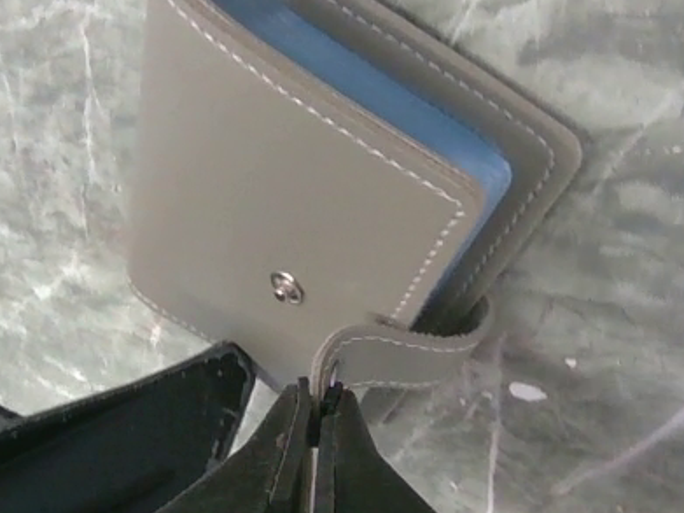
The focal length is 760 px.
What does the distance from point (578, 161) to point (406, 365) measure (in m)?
0.050

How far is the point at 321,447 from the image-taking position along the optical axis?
0.106 meters

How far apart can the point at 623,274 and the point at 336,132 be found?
6.0cm

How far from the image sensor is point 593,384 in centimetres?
15.9

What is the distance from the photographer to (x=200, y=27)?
134 mm

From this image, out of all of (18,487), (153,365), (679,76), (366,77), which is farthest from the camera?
(153,365)

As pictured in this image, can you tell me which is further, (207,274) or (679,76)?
(207,274)

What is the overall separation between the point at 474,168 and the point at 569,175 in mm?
17

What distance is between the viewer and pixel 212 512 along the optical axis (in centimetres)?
8.1

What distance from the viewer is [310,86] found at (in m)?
0.132

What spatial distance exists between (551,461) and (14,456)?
12.3cm

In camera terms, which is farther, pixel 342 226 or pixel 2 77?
pixel 2 77

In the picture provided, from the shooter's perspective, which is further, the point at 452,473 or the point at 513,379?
the point at 452,473

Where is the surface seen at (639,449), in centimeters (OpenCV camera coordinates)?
(6.5, 4.2, 16.3)

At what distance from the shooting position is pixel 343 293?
0.156m

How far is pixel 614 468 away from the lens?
0.169 m

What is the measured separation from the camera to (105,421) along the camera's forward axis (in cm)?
17.4

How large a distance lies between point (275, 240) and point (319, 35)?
4.2cm

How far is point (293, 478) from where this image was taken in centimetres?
9.3

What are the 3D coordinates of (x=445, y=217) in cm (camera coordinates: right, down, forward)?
(1.8, -0.6, 13.0)

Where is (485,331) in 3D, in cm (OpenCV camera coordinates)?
(2.9, 1.5, 15.4)

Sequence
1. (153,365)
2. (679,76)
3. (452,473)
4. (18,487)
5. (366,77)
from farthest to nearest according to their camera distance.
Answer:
(153,365) > (452,473) > (18,487) > (366,77) > (679,76)

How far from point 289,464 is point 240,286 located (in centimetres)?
8.3
